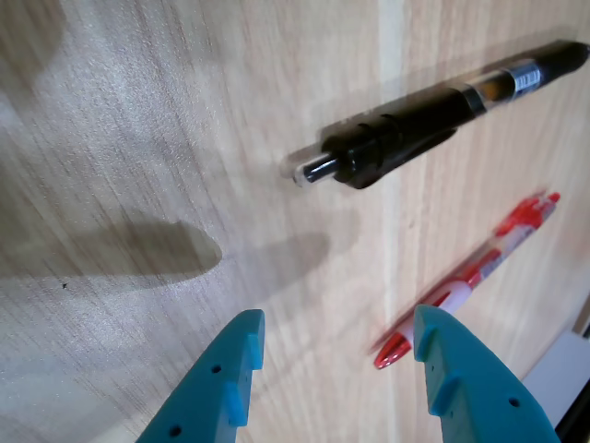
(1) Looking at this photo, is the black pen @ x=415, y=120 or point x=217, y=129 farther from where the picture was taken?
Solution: the black pen @ x=415, y=120
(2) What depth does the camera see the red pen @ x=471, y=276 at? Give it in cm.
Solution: approximately 23.2 cm
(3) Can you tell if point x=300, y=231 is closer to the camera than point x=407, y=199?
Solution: yes
